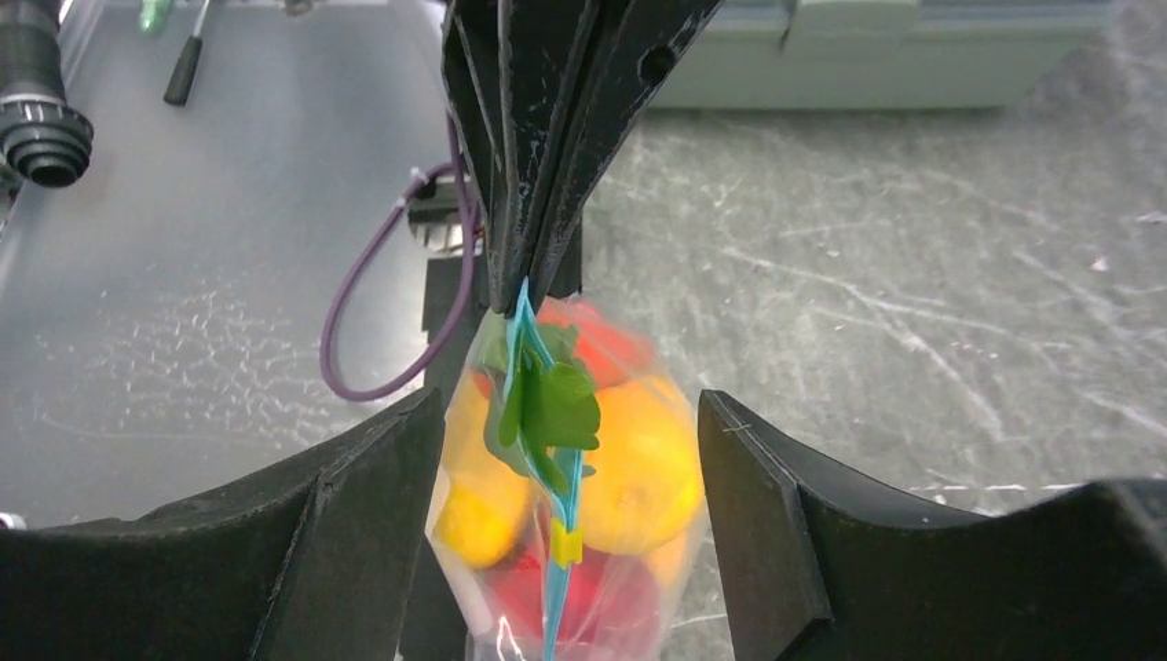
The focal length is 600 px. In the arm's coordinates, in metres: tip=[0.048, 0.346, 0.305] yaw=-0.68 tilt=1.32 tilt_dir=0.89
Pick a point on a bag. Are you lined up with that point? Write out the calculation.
Bag: at (564, 533)
Spot straight below the gripper: (575, 425)
Gap right in the picture: about -0.005 m
Gap up in the picture: about -0.024 m
Picture right, in the arm's axes = (cos(yaw), sin(yaw)) = (cos(-0.68), sin(-0.68)) = (0.778, -0.629)
Picture up, in the arm's axes = (-sin(yaw), cos(yaw)) = (0.629, 0.778)
Move = gap right * picture right + gap up * picture up = -0.005 * (0.778, -0.629) + (-0.024) * (0.629, 0.778) = (-0.019, -0.016) m
Target = tip + move = (0.048, 0.346) + (-0.019, -0.016) = (0.029, 0.330) m
Distance to move = sqrt((-0.019)^2 + (-0.016)^2) = 0.025 m
Lined up (within 0.02 m)? 0.025 >= 0.02, so no
